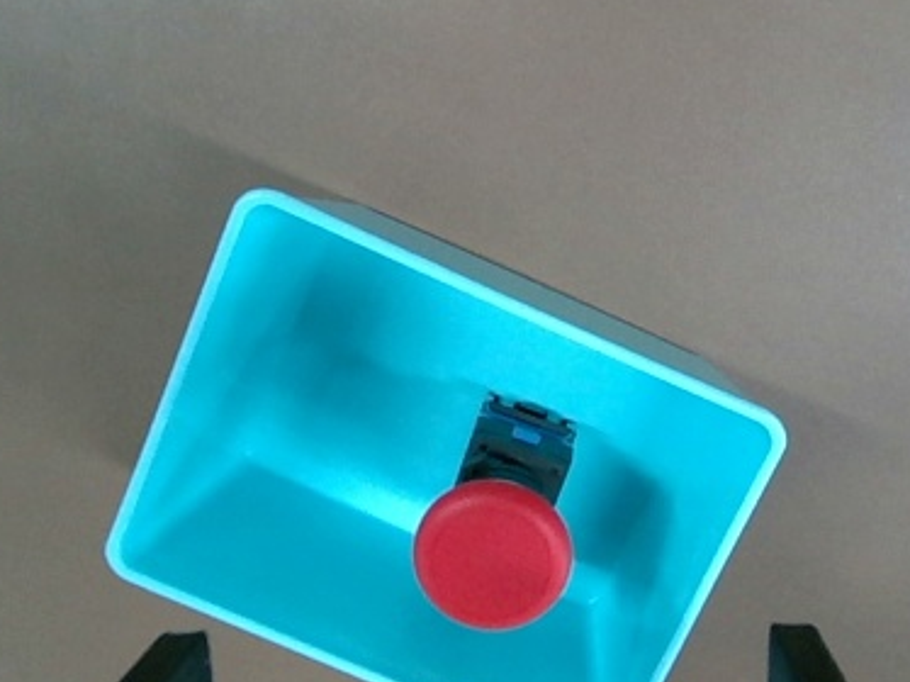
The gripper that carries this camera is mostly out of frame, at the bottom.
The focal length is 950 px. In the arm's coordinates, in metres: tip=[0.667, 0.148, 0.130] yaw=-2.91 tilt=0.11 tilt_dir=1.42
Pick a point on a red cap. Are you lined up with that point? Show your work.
Red cap: pixel (492, 556)
Where the gripper would land: (522, 501)
Offset right in the image ≈ -0.007 m
Offset up in the image ≈ -0.013 m
Image right, in the arm's axes = (cos(yaw), sin(yaw)) = (cos(-2.91), sin(-2.91)) = (-0.973, -0.230)
Image up, in the arm's axes = (-sin(yaw), cos(yaw)) = (0.230, -0.973)
Move = offset right × image right + offset up × image up = -0.007 × (-0.973, -0.230) + (-0.013) × (0.230, -0.973) = (0.004, 0.014) m
New position = tip + move = (0.667, 0.148) + (0.004, 0.014) = (0.671, 0.162) m
Length of the move = √(0.004² + 0.014²) = 0.015 m
Lined up (within 0.02 m)? 0.015 < 0.02, so yes
